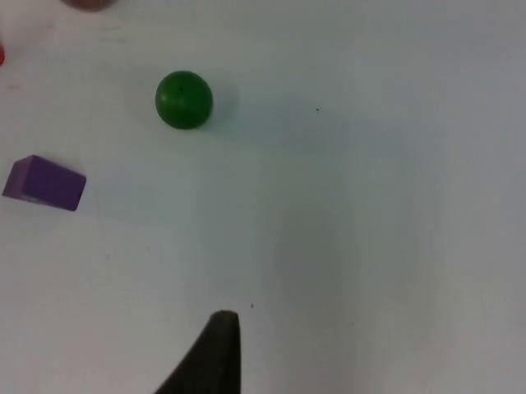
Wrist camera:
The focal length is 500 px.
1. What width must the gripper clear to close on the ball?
4.4 cm.
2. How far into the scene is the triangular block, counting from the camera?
36.9 cm.
